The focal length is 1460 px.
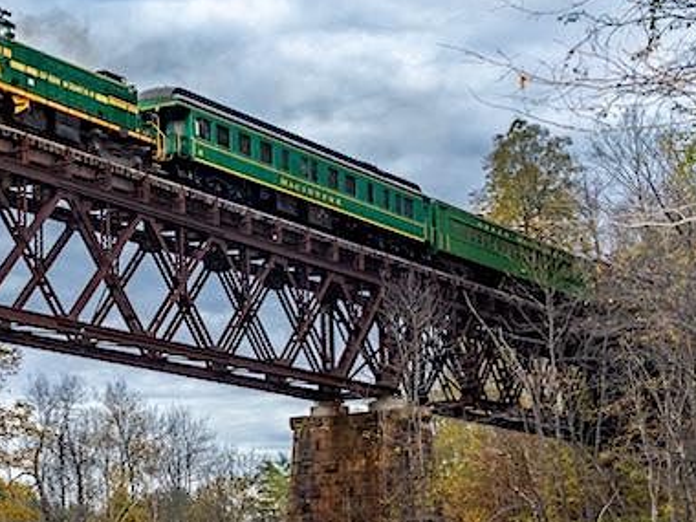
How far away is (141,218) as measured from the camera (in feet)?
104

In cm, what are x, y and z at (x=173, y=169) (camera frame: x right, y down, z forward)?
(-427, -223, 3540)

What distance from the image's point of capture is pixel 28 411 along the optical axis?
107 feet

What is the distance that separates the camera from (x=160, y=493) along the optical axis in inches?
2674

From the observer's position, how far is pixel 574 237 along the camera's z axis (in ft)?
162

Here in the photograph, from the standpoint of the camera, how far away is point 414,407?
133ft

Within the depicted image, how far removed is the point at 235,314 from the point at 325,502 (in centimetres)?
880

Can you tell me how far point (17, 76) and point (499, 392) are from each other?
21712 millimetres

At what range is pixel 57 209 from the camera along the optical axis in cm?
2961

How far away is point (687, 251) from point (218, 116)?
14298 millimetres

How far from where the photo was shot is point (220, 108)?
36145 millimetres

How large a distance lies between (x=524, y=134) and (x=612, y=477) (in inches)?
1323

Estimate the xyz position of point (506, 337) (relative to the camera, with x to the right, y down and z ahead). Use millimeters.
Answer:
(4834, 2397, 45792)

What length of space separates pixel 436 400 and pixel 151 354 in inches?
548

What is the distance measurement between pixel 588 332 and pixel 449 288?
286 inches

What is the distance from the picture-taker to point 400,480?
40.2 metres

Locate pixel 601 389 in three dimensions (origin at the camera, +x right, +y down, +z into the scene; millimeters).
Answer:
(6388, 3281, 37912)

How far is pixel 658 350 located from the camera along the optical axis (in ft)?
104
